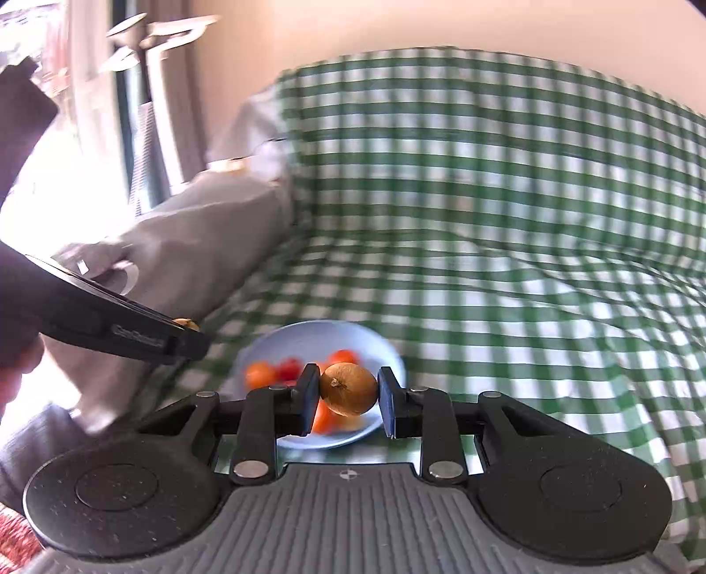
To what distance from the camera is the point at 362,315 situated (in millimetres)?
499

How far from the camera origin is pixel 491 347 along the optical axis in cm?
42.5

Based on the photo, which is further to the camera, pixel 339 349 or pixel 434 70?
pixel 434 70

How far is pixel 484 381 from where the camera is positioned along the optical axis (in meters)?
0.38

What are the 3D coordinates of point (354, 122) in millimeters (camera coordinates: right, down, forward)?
(10, -380, 655)

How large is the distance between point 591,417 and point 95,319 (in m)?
0.50

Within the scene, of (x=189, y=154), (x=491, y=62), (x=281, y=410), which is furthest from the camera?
(x=189, y=154)

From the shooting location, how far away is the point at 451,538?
0.04 meters

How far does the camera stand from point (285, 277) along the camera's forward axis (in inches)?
23.44

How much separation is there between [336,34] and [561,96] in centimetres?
60.5

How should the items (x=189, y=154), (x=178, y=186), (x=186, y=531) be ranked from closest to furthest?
(x=186, y=531), (x=178, y=186), (x=189, y=154)

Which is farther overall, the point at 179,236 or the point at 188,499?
the point at 179,236

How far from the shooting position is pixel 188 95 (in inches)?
33.42

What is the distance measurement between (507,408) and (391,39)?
919 millimetres

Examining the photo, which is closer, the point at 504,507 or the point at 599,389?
the point at 504,507

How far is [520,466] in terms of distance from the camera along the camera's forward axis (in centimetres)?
5.4

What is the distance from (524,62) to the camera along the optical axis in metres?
0.50

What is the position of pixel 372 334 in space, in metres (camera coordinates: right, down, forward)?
(0.028, 0.050, 0.427)

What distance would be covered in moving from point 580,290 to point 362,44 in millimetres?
793

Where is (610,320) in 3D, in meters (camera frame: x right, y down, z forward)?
(0.432, 0.040, 0.424)

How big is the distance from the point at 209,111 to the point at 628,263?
4.255 ft

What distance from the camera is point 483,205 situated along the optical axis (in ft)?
2.08

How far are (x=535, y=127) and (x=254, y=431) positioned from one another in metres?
0.72
